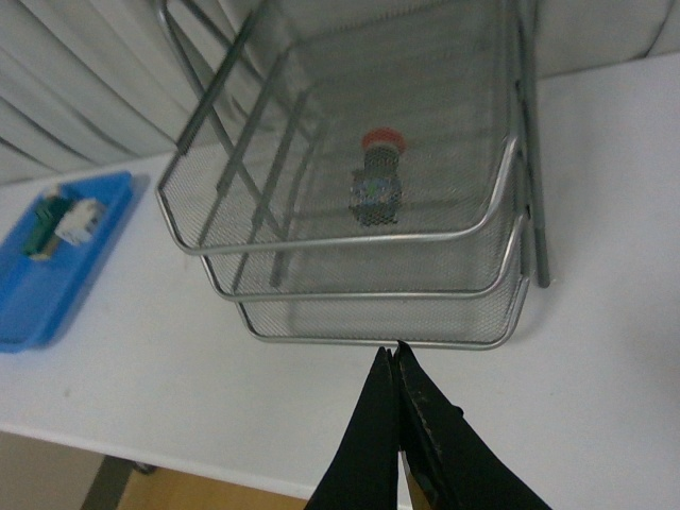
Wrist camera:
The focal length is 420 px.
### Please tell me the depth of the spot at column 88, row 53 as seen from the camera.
55.6 centimeters

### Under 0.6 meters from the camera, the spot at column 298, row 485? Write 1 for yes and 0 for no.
1

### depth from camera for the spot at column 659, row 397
29.8 centimeters

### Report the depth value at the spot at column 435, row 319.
39.0 centimeters

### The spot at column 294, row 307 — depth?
46.1 centimeters

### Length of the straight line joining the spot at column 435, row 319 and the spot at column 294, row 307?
15.4 centimeters

